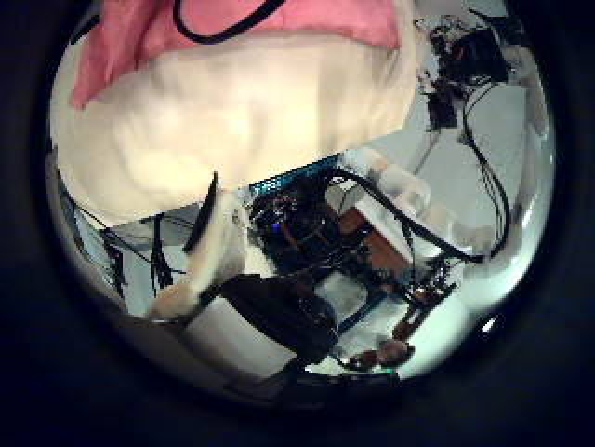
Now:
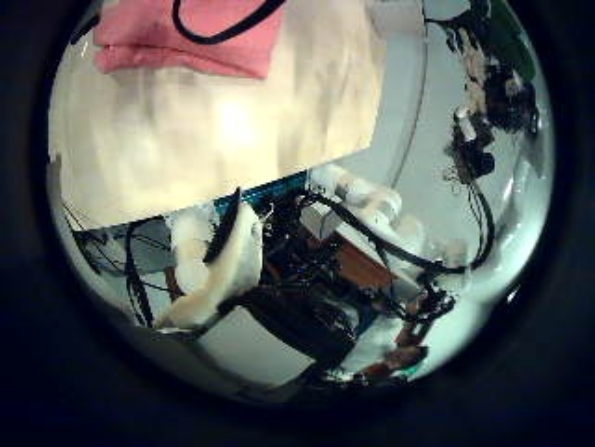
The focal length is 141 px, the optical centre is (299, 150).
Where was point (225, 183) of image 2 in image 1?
[263, 170]
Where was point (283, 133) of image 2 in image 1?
[323, 118]
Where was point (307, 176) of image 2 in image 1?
[338, 157]
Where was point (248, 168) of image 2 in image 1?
[286, 154]
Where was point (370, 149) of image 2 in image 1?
[398, 130]
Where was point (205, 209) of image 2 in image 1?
[240, 194]
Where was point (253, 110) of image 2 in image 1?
[295, 95]
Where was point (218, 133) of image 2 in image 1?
[258, 120]
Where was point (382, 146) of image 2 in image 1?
[410, 128]
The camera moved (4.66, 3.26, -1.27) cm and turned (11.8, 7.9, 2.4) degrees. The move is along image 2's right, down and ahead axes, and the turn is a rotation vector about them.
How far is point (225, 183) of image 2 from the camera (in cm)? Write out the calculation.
In image 1: (263, 170)
Lens distortion: too large to triangulate
Depth ≈ 28.0 cm
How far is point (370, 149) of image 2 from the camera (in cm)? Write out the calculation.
In image 1: (398, 130)
Lens distortion: too large to triangulate
Depth ≈ 115.3 cm
